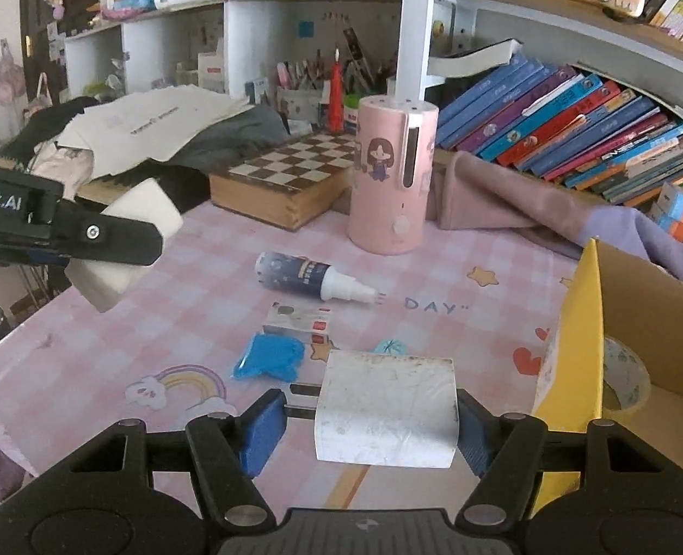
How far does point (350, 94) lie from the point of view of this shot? 27.3 in
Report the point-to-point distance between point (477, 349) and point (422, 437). 9.5 in
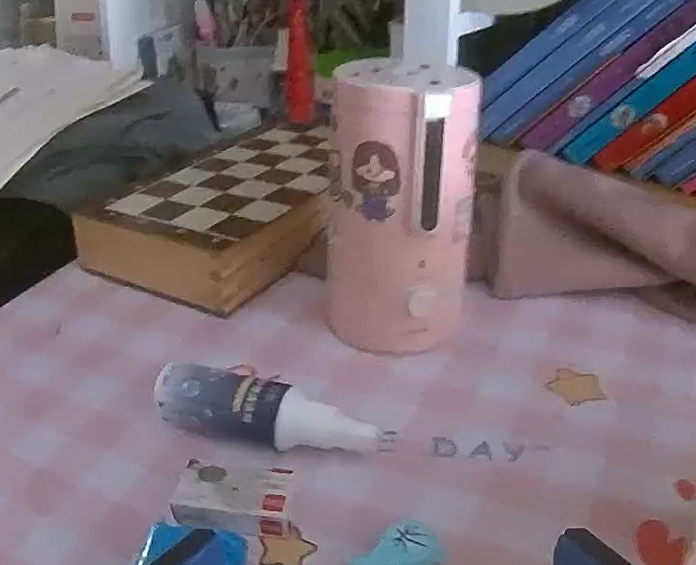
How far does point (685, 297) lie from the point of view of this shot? 18.6 in
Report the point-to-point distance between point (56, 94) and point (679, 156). 22.7 in
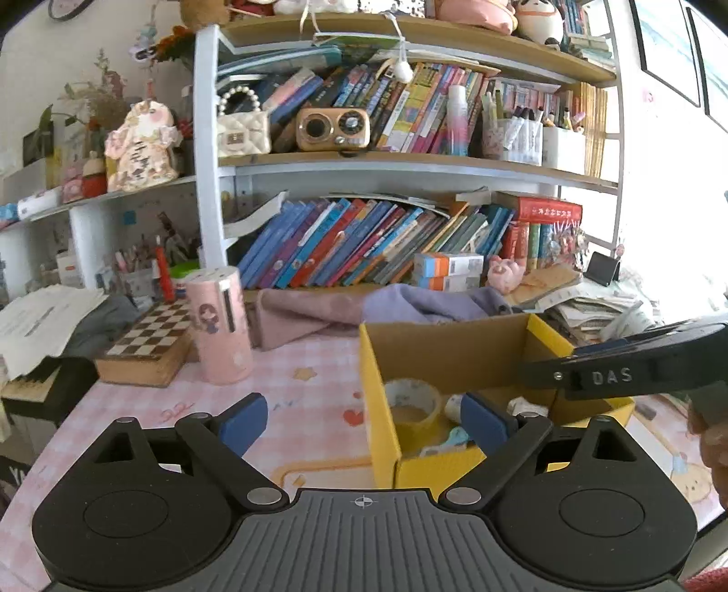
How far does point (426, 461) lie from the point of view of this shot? 8.4 in
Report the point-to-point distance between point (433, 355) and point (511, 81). 25.9 in
